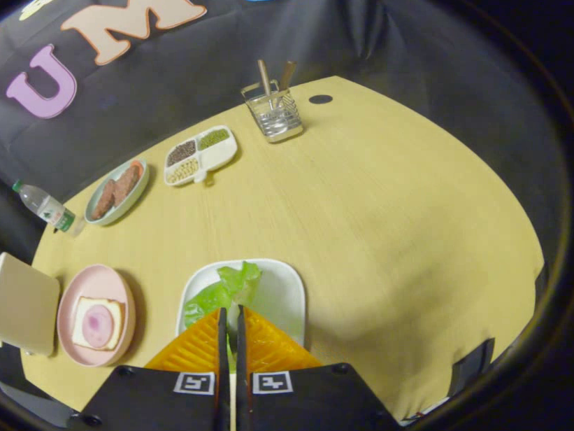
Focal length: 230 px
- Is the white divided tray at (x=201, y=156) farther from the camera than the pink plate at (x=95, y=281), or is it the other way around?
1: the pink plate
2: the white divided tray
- 2
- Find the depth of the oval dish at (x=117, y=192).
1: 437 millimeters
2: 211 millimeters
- 1
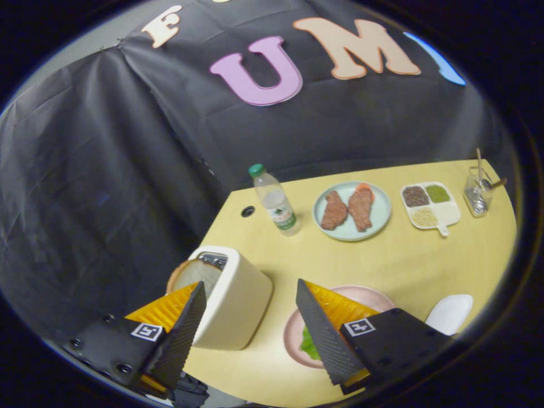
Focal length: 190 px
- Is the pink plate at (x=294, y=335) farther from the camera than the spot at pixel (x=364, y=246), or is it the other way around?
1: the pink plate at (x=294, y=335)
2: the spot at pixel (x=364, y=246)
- 2
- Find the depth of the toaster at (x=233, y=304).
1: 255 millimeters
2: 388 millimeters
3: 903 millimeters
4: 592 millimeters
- 1
